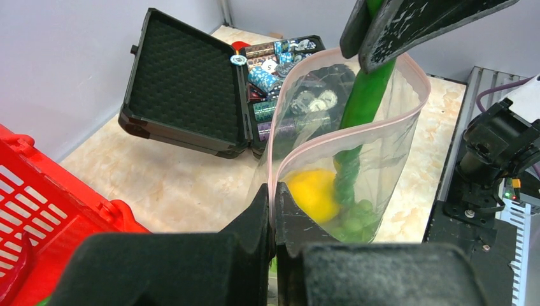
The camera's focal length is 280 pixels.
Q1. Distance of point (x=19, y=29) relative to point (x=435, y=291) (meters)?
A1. 0.696 m

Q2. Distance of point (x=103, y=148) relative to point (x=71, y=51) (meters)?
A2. 0.209 m

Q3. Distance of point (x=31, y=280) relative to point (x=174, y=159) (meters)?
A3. 0.295 m

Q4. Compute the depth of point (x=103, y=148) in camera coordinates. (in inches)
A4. 23.9 in

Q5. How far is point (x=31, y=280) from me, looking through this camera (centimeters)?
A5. 43.8 cm

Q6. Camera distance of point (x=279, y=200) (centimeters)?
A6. 11.6 cm

